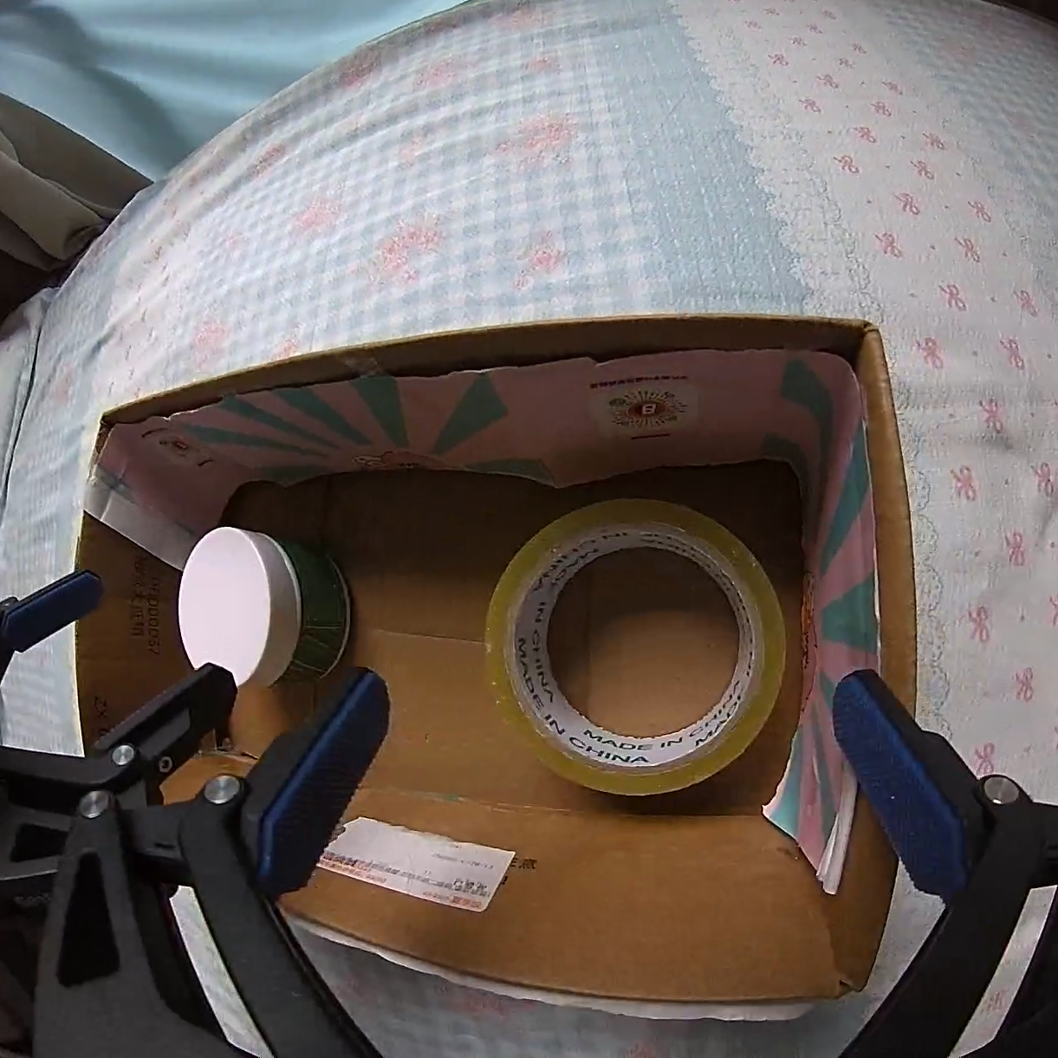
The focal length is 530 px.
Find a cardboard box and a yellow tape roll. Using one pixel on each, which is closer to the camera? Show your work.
Cardboard box: at (680, 895), depth ≈ 13.0 cm
Yellow tape roll: at (574, 747), depth ≈ 16.3 cm
Compare the depths: 13.0 < 16.3
Closer: cardboard box
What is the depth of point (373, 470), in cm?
22.4
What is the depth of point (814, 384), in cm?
13.1
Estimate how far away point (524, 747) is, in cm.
20.2
